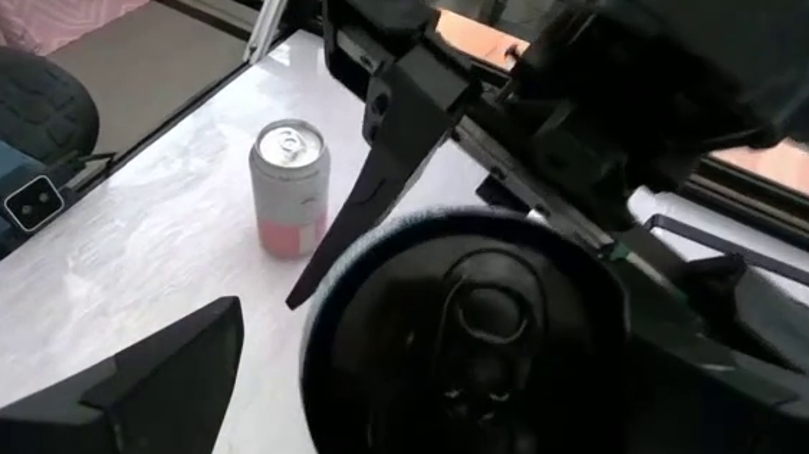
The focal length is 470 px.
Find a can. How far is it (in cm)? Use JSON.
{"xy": [290, 157], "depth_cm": 36.3}
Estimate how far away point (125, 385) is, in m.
0.065
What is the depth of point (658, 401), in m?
0.077
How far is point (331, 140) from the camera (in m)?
0.555
